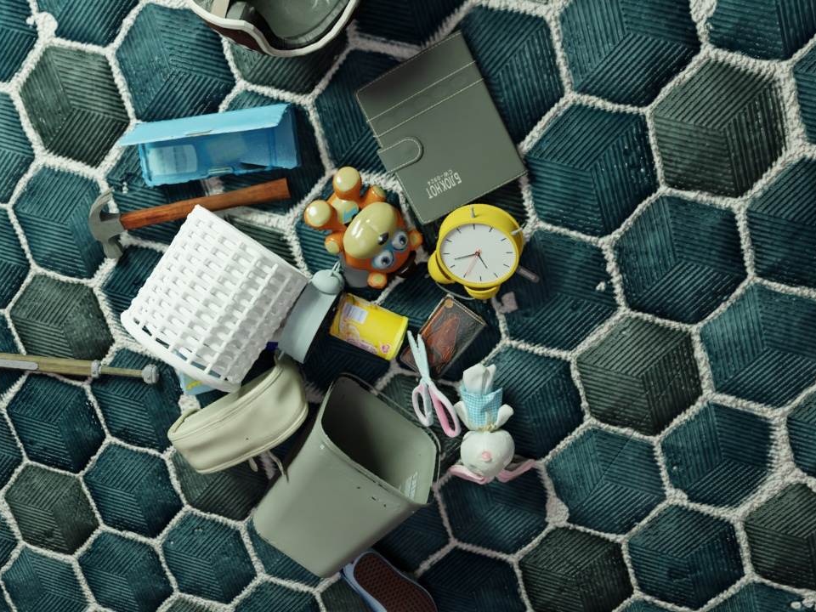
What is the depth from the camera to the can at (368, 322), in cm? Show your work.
Edges: (335, 313), (403, 342)
Physical size parallel to the image plane ≈ 10.7 cm
Size in pixels = √((403 - 335)² + (342 - 313)²) = 74 px
Focal length ≈ 780 px
Depth = focal length · physical size / size in pixels = 780 · 10.7 / 74 = 112.8 cm
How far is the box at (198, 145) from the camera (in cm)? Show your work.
Edges: (118, 144), (295, 120)
Physical size parallel to the image plane ≈ 24.5 cm
Size in pixels = √((295 - 118)² + (144 - 120)²) = 179 px
Depth = focal length · physical size / size in pixels = 780 · 24.5 / 179 = 106.8 cm
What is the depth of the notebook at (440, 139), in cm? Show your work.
Edges: (402, 62), (471, 202)
Physical size parallel to the image plane ≈ 20.9 cm
Size in pixels = √((471 - 402)² + (202 - 62)²) = 156 px
Depth = focal length · physical size / size in pixels = 780 · 20.9 / 156 = 104.5 cm
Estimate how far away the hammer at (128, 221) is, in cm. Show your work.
Edges: (100, 244), (286, 179)
Physical size parallel to the image plane ≈ 28.4 cm
Size in pixels = √((286 - 100)² + (244 - 179)²) = 197 px
Depth = focal length · physical size / size in pixels = 780 · 28.4 / 197 = 112.4 cm
